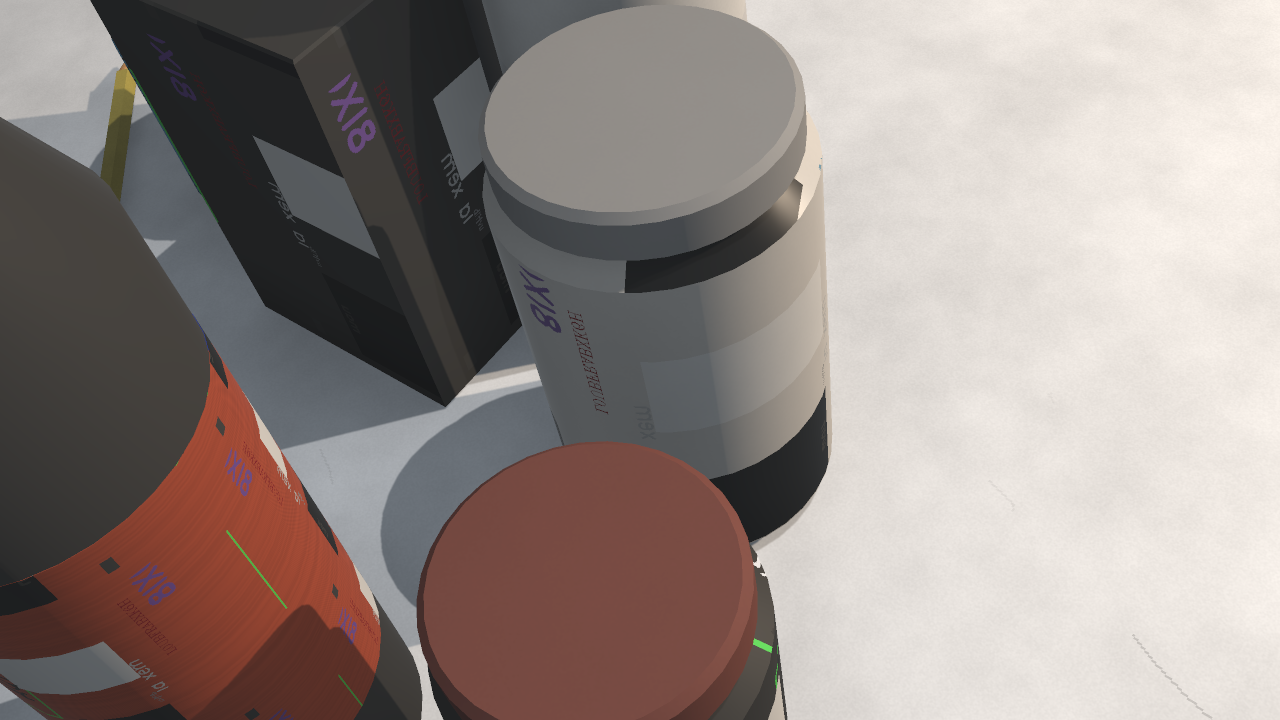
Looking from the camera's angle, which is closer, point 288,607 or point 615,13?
point 288,607

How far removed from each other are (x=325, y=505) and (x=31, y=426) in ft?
0.684

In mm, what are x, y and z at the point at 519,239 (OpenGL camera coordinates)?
(-28, 28, -288)

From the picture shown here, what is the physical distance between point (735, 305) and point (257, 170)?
169 millimetres

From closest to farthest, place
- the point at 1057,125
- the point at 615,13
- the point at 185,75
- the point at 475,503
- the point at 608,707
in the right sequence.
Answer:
the point at 608,707 → the point at 475,503 → the point at 615,13 → the point at 185,75 → the point at 1057,125

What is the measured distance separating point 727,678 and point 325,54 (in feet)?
0.620

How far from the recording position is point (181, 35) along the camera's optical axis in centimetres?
33.8

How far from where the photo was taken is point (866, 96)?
1.612ft

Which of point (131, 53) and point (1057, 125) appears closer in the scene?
point (131, 53)

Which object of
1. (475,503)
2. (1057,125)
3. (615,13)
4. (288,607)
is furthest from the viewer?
(1057,125)

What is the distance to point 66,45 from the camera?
0.595 meters

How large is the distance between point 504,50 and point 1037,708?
0.765 feet

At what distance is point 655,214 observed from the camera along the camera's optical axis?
264 mm

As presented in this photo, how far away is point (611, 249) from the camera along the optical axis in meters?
0.272

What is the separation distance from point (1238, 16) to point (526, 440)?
1.076 feet

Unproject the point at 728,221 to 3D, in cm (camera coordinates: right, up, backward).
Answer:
(1.9, 3.0, -27.1)

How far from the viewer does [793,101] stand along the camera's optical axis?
0.916 feet

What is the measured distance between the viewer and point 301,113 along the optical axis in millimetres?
327

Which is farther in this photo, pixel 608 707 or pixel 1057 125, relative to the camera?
pixel 1057 125

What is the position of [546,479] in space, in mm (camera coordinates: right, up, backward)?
(-19, -24, -254)

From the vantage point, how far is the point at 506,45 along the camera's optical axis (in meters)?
0.351

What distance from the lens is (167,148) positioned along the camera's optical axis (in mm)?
534

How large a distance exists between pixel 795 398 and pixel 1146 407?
0.128 metres
